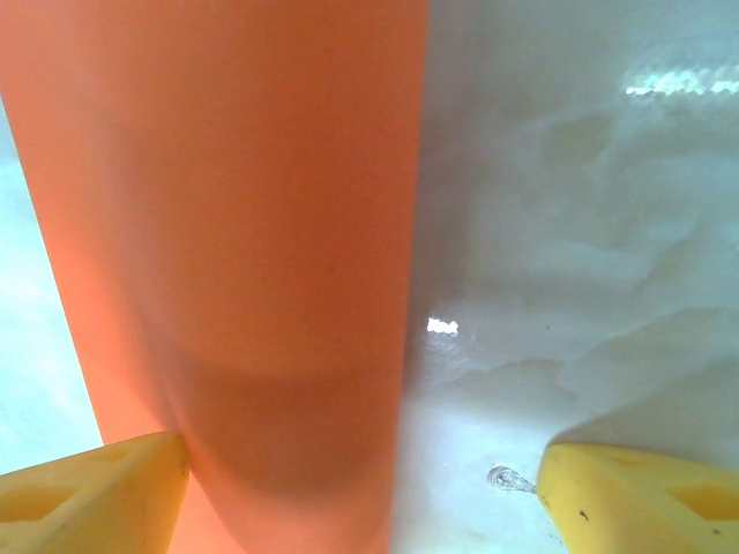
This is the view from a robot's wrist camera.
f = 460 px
- 3D dist the paper at pixel (244,231) to the surface at (87,247) (centimeters): 3.8
- lens-to-paper at pixel (244,231) distance (centimeters): 6.7
- the surface at (35,481) camera range (centimeters): 7.0
- nearer item, the surface at (58,344) vs the surface at (413,337): surface at (413,337)
- range the surface at (431,149) to the surface at (35,481) (centimeters): 8.0
- point-to-point distance the surface at (247,234)–the surface at (552,230) (centimeters): 4.6
- dist the surface at (413,337) to the surface at (58,344) (centimeters): 8.9
- estimated depth of the surface at (552,230) (centimeters): 6.8
